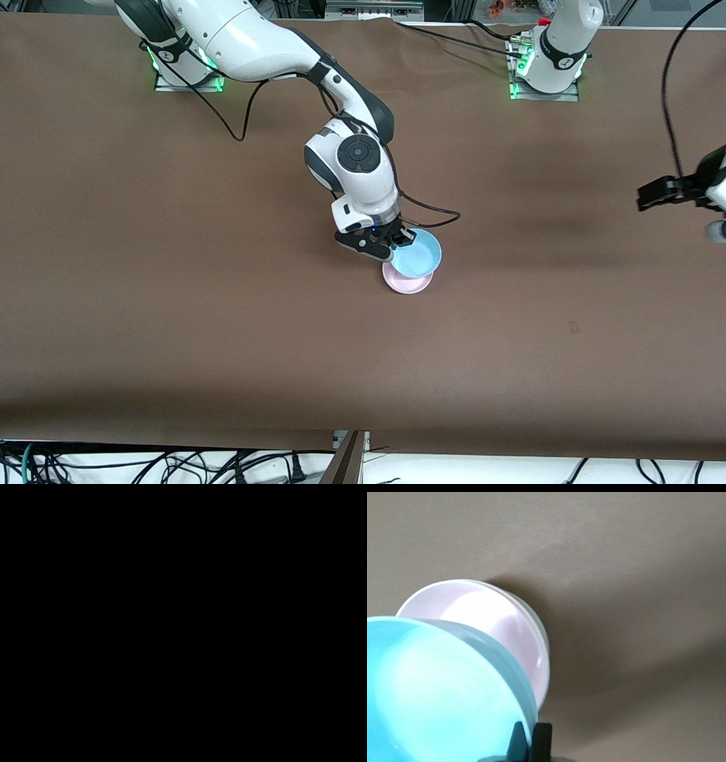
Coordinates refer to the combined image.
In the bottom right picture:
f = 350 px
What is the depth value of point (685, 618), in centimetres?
~24.7 cm
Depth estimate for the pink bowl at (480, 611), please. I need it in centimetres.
~26.2 cm
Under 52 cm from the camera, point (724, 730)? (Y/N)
Y
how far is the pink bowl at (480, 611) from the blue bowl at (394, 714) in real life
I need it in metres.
~0.095 m
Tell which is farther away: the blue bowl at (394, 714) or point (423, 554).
point (423, 554)
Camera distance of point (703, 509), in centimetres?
~23.0 cm
